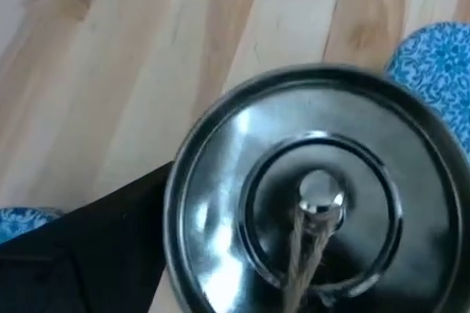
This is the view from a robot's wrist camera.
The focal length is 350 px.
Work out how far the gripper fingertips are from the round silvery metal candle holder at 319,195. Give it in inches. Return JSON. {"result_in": 1.4}
